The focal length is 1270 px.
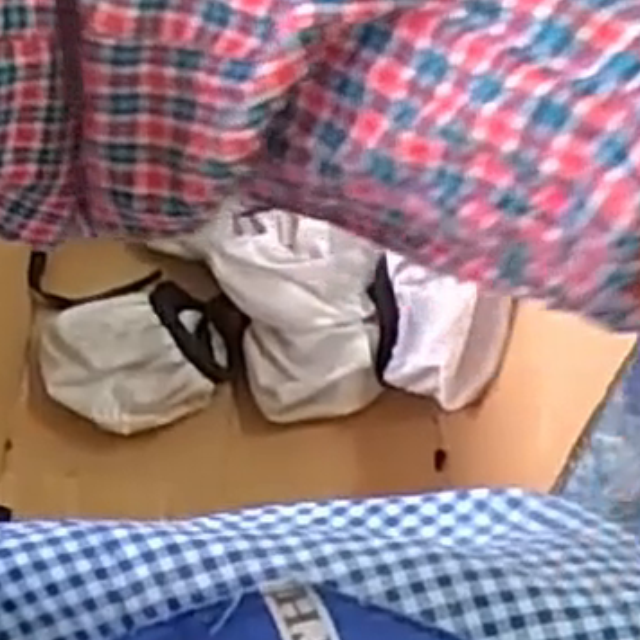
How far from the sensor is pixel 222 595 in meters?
0.408

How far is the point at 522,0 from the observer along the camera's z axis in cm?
25.4

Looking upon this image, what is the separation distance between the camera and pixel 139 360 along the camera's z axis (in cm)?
81.3

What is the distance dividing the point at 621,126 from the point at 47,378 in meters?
0.624

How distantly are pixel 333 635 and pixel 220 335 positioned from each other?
46.7 cm

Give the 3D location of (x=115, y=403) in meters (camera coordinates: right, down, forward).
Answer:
(-0.131, 0.054, 0.809)

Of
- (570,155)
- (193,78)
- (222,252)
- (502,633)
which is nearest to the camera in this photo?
(570,155)

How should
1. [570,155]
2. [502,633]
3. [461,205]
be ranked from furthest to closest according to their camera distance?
[502,633], [461,205], [570,155]

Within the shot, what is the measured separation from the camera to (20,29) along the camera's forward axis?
29.8cm

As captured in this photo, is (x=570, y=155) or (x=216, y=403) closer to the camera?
(x=570, y=155)

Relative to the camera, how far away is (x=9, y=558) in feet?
1.356

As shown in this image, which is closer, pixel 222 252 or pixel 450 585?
pixel 450 585

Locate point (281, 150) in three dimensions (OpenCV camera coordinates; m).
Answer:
(-0.009, -0.039, 0.299)

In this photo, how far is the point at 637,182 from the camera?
0.235m

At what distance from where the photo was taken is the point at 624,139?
9.40 inches

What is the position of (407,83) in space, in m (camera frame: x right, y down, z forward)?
(0.018, -0.049, 0.271)

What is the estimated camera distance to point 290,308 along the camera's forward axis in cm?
80.5

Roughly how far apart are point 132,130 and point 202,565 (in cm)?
16.4

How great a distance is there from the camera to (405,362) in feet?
2.578

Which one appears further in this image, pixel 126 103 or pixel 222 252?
pixel 222 252

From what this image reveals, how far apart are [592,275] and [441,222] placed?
4.3cm

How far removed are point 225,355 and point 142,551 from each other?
0.434 metres
